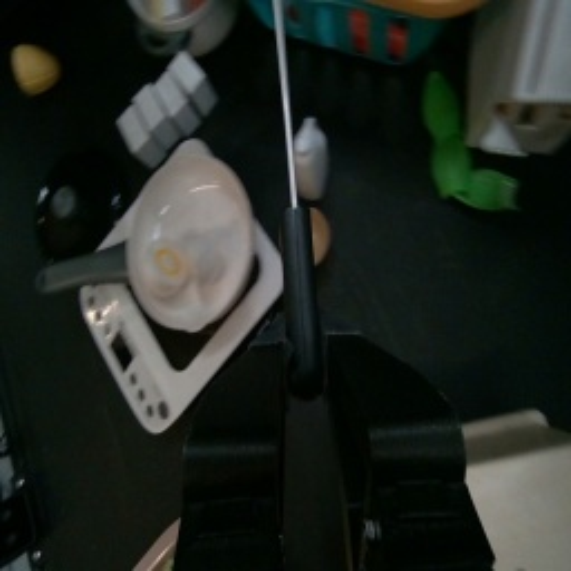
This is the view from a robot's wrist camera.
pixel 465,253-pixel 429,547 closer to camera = Pixel 429,547
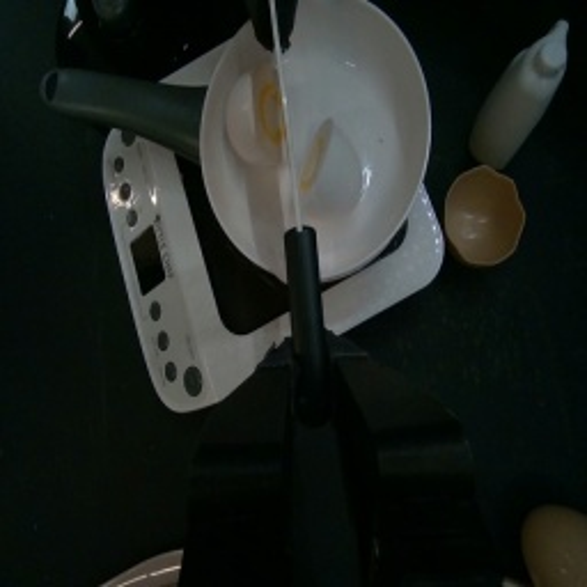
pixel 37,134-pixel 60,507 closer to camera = Pixel 60,507
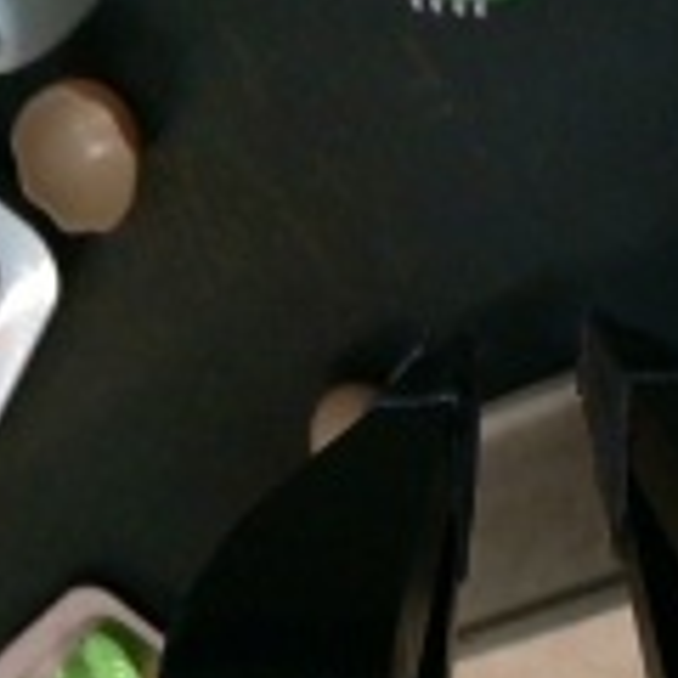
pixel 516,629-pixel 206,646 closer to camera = Pixel 206,646
